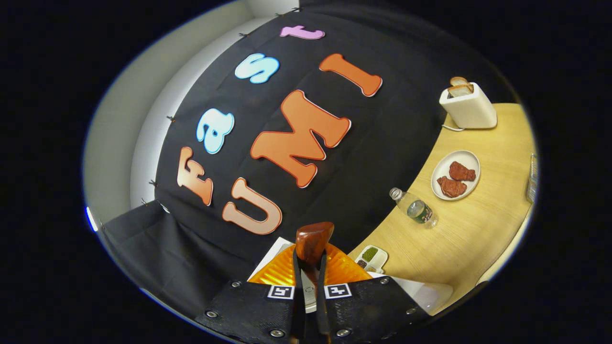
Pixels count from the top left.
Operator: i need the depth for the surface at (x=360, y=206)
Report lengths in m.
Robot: 0.66 m.
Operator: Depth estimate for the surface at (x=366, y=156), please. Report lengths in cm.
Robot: 61 cm.
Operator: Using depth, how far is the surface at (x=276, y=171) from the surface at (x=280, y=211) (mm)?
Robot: 211 mm.
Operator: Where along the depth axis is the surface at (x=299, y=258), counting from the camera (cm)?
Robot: 10 cm.
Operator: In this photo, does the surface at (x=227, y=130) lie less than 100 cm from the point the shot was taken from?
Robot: Yes.
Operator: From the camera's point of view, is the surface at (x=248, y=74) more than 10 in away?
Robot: Yes.
